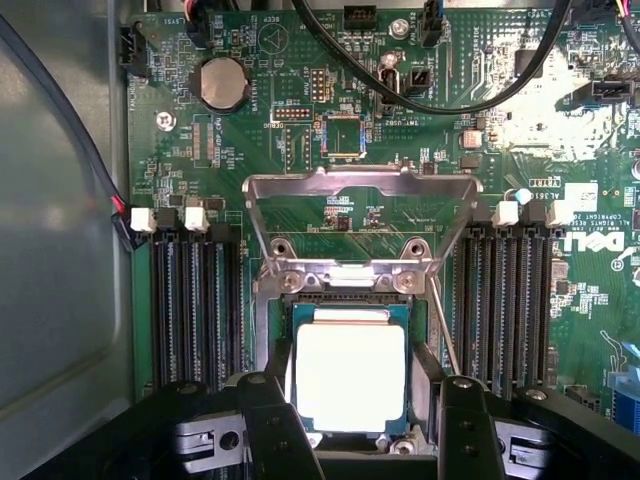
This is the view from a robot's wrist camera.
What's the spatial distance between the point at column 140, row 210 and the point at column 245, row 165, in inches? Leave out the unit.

1.8

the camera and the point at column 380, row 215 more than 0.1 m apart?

yes

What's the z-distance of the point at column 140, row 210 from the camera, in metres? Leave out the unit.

0.146

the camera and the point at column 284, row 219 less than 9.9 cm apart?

no

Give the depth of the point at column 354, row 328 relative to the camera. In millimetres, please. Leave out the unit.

151

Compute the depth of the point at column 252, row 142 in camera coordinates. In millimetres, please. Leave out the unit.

162

